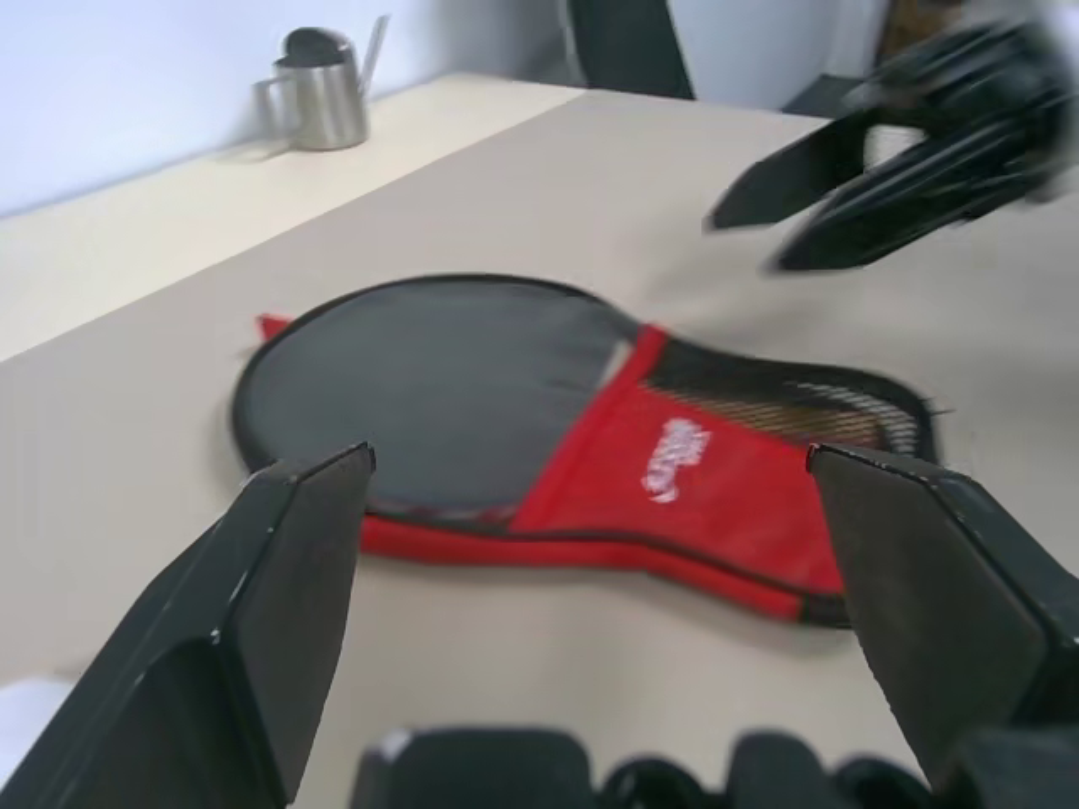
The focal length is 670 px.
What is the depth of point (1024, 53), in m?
0.207
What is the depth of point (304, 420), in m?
0.277
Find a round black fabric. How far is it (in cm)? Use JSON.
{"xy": [462, 375], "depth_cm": 30.4}
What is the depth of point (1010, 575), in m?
0.064
